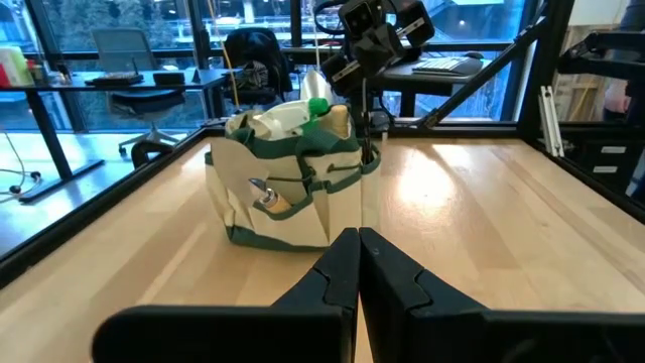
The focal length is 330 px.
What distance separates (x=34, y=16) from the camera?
2814 mm

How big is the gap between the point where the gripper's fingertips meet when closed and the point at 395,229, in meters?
0.306

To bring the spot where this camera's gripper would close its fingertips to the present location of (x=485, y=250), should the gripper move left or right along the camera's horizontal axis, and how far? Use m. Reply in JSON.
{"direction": "right", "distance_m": 0.170}

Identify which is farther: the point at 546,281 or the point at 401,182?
the point at 401,182

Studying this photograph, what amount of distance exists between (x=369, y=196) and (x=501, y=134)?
21.18 inches

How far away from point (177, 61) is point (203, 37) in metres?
0.344

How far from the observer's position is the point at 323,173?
29.4cm

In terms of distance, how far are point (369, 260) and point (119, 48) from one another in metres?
3.650

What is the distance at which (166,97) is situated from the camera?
8.811 ft

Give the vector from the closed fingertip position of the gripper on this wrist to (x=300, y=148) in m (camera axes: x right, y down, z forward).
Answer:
(-0.031, -0.050, 0.174)

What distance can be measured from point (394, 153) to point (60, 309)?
53.6cm

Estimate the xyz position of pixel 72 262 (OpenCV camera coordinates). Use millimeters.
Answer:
(-278, 85, 353)

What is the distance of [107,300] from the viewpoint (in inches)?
11.97

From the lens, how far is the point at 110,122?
10.877ft

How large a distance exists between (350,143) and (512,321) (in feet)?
0.838

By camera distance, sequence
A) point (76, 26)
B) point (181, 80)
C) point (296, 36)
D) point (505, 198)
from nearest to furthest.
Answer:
point (505, 198) → point (296, 36) → point (181, 80) → point (76, 26)

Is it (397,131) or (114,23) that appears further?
(114,23)

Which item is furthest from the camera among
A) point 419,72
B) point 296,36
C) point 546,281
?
point 296,36

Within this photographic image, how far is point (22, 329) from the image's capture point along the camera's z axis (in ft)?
0.909

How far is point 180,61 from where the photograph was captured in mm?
3098

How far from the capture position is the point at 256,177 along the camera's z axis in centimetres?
31.3

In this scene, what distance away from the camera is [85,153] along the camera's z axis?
9.871 feet

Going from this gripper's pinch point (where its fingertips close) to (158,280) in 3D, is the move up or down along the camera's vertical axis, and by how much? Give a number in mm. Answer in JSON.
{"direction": "down", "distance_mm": 78}

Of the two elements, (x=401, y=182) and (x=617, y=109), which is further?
(x=617, y=109)

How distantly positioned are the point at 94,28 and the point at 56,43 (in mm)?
385

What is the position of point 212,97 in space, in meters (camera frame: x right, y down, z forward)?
(-0.899, -0.693, 2.580)

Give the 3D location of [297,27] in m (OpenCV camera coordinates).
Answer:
(-0.120, -0.683, 1.414)
